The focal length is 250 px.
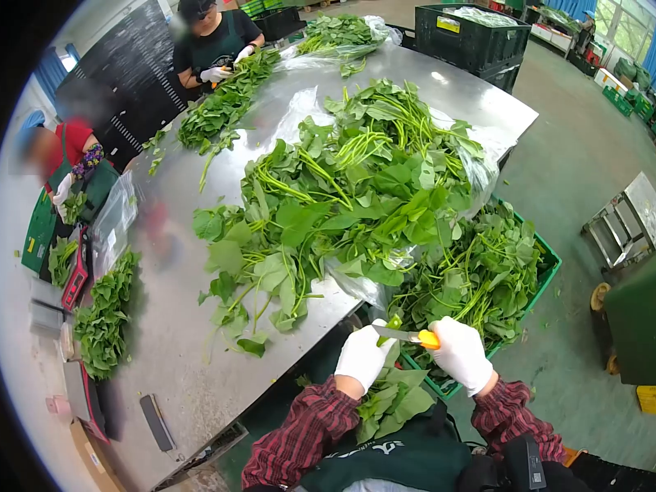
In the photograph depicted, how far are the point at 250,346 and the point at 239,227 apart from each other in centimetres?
23.6

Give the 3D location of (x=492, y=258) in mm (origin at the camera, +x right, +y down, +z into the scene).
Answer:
(390, 28, 508)

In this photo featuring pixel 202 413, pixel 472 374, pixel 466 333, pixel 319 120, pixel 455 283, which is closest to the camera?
pixel 472 374

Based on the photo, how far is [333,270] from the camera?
484mm

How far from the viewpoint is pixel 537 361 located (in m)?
0.911

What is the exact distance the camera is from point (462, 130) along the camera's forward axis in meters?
0.506

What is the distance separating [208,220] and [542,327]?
1.605 metres

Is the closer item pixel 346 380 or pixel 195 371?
pixel 346 380

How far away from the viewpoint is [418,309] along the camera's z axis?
0.628m

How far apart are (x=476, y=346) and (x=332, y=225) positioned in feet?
1.045

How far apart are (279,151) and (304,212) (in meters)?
0.164

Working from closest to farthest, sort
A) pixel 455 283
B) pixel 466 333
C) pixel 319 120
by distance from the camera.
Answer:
pixel 466 333 → pixel 455 283 → pixel 319 120

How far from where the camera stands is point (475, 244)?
0.591 m

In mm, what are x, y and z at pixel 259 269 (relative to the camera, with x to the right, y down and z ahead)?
(-139, 45, 495)

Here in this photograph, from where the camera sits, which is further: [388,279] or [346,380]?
[388,279]

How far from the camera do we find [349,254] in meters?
0.481

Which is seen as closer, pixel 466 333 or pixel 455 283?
pixel 466 333

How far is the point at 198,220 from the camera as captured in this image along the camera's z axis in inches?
20.15

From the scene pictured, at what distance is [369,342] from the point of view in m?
0.337

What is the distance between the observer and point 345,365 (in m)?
0.331

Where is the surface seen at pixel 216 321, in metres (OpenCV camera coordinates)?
(-0.268, 0.170, 0.536)

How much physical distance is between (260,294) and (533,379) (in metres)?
1.465

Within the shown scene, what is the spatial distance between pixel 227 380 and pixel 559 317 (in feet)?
5.338
